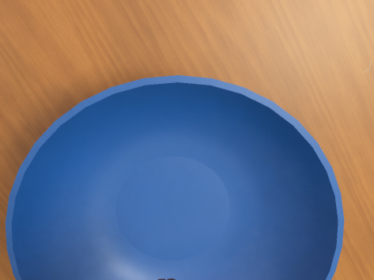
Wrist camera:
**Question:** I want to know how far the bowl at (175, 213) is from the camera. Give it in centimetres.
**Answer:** 21.0 centimetres

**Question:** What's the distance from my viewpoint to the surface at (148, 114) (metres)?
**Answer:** 0.178 metres

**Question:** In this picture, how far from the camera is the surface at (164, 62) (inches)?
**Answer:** 7.6 inches

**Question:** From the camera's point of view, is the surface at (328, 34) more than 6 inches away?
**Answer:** Yes

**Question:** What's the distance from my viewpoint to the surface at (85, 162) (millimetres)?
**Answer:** 186 millimetres

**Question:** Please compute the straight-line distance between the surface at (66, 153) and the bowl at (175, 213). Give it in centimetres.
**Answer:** 7.7 centimetres

